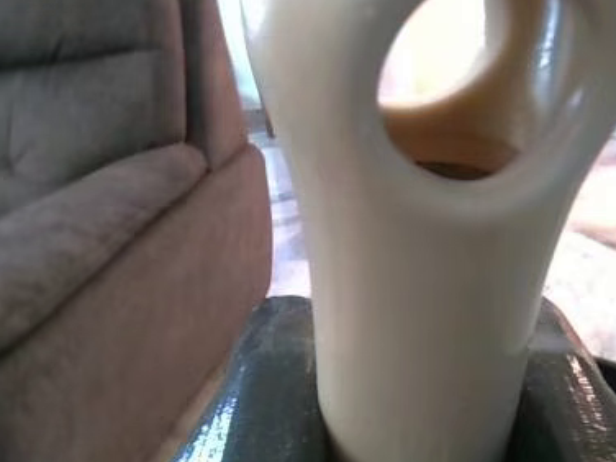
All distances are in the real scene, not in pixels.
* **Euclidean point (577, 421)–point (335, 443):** 2.4 centimeters
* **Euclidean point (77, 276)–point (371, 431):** 94.1 centimeters
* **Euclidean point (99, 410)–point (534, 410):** 101.6 centimeters
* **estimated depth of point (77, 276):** 94.4 centimeters
